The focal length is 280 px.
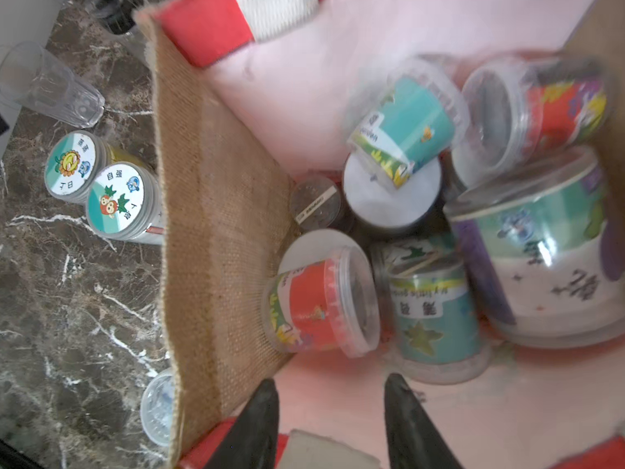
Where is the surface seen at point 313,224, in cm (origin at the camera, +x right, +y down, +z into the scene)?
(0.3, -1.0, 27.3)

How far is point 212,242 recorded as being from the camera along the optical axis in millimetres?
157

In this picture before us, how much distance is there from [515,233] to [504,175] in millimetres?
46

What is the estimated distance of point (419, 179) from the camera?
0.223m

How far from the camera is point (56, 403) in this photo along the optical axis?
0.416 meters

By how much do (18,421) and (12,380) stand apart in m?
0.056

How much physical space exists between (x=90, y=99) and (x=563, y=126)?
0.598m

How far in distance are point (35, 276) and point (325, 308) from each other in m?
0.533

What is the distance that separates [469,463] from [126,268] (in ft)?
1.492

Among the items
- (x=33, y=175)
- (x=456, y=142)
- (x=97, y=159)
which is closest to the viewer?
(x=456, y=142)

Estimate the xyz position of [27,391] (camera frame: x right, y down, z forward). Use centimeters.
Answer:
(-41.4, 21.3, 43.4)

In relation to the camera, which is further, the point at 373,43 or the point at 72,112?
the point at 72,112

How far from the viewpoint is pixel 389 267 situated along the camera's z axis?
20.6cm

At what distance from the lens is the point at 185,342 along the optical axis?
0.129m

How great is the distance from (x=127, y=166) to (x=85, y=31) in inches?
15.10

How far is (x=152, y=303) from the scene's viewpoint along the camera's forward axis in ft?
1.305

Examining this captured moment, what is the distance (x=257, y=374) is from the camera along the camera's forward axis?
171 millimetres

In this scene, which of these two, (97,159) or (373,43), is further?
(97,159)

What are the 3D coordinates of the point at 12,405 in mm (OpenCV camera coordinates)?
(-437, 233, 437)

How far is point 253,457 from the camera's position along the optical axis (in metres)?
0.069

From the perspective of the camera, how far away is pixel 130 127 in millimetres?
460

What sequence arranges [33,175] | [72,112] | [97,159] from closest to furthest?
1. [97,159]
2. [72,112]
3. [33,175]
